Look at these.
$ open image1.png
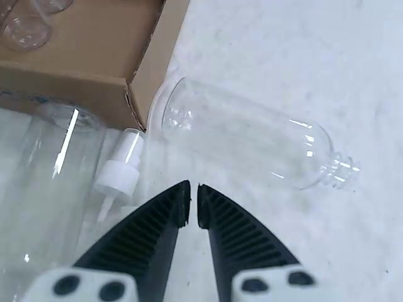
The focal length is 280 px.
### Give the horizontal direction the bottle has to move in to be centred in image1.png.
Left

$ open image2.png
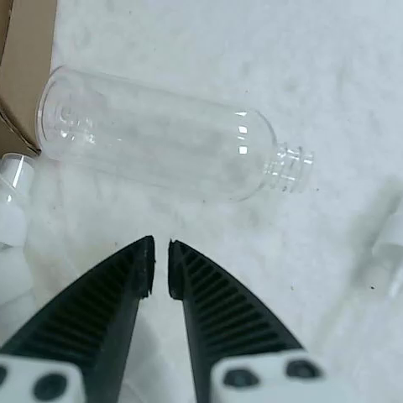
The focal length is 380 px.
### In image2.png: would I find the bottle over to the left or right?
Left

